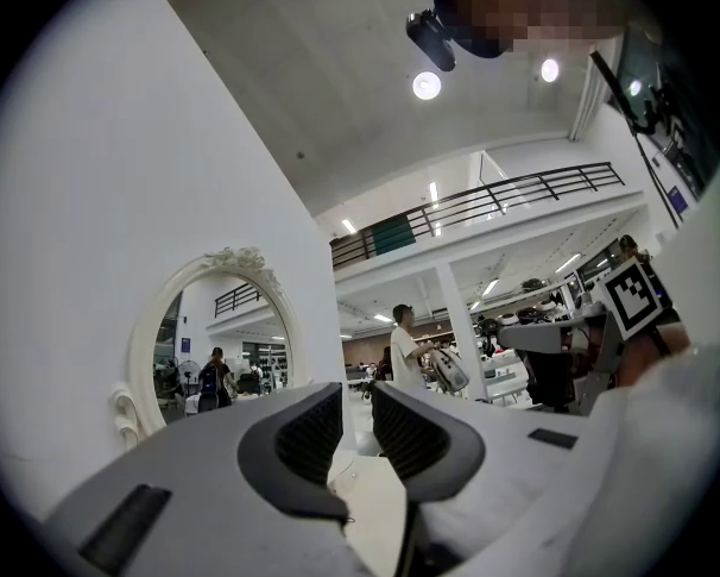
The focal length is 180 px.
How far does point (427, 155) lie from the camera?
133.56 inches

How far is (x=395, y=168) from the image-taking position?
372.5 cm

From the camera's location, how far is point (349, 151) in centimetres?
346.9

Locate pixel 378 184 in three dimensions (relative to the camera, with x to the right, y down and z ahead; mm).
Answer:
(461, -2566, 4070)

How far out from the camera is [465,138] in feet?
9.702

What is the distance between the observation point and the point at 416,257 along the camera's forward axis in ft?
9.197

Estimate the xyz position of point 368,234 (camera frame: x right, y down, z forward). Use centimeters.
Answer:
(18.1, -108.0, 351.9)

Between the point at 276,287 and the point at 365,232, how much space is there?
321.4 cm

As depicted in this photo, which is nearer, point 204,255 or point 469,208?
point 204,255

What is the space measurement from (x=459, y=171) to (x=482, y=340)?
4.355 m

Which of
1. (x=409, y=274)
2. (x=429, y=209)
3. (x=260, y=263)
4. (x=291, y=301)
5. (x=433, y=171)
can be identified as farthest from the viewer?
(x=433, y=171)

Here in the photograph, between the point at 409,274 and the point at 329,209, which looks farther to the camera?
the point at 329,209

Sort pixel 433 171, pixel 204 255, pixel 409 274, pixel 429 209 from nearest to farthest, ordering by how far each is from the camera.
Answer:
1. pixel 204 255
2. pixel 409 274
3. pixel 429 209
4. pixel 433 171

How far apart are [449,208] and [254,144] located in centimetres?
341.5

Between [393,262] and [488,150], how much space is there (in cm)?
377.1

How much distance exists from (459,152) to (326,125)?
2.985m

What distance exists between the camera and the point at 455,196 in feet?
10.064

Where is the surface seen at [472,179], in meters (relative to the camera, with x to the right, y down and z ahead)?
(3.192, -3.113, 4.157)

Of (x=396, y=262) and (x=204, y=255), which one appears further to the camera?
(x=396, y=262)

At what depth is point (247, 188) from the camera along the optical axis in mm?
621

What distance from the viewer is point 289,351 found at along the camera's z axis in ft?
2.112

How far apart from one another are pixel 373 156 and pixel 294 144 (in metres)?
1.821

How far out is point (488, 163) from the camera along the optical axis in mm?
3185
